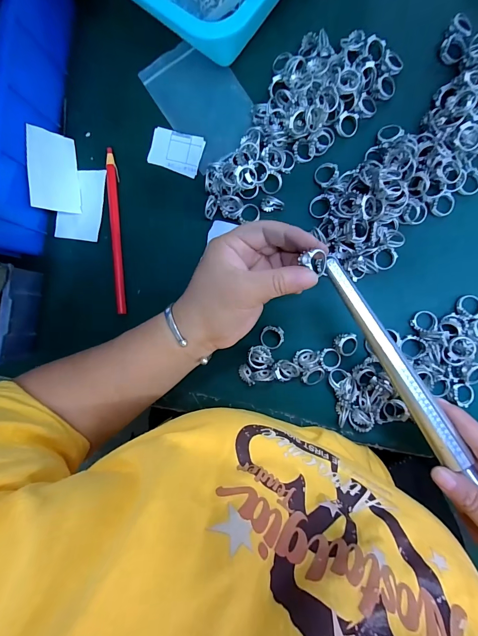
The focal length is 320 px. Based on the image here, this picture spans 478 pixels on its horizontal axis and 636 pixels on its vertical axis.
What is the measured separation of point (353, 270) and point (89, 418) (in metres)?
0.264

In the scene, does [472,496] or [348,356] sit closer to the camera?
[472,496]

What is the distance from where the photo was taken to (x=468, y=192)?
0.296m

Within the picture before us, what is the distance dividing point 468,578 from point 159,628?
0.187 meters

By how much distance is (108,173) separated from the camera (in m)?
0.323

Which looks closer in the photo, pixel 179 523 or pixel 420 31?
pixel 179 523

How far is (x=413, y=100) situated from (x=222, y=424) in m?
0.341

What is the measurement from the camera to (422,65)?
30.4 cm

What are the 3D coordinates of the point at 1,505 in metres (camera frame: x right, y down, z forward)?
(-0.095, 0.075, 0.127)

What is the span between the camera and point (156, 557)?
0.123 m

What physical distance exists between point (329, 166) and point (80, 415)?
1.017ft

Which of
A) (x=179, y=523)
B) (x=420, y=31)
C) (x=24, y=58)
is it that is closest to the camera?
(x=179, y=523)

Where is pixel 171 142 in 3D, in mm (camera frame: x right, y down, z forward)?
(-68, -177, 319)

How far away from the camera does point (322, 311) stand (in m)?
0.310

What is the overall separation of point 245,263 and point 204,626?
0.668 ft

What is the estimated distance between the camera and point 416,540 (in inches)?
7.72

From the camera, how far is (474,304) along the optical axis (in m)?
0.298

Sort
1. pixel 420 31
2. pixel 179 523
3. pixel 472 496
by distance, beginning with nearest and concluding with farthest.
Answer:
pixel 179 523, pixel 472 496, pixel 420 31

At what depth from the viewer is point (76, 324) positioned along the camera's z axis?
0.354m

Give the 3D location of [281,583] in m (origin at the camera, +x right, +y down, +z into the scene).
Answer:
(0.020, 0.122, 0.146)

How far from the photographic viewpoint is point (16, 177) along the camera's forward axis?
288 mm

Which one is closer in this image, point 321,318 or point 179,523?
point 179,523

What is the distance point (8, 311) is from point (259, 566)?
0.286 metres
